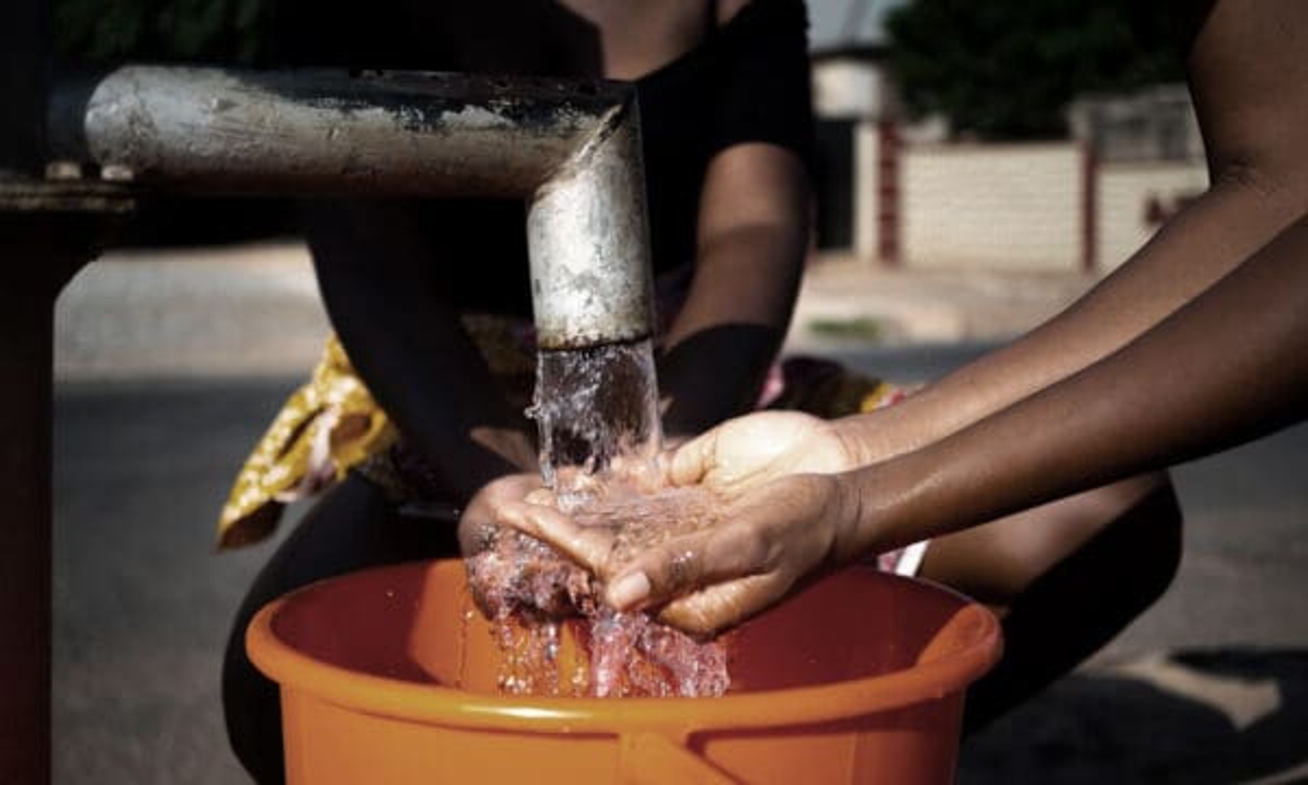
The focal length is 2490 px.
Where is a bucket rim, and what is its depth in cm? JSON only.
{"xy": [626, 711], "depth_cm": 120.9}
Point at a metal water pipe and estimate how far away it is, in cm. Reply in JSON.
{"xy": [404, 160], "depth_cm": 128.4}
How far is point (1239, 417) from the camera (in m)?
1.35
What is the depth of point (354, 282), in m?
1.84
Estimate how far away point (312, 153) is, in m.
1.27
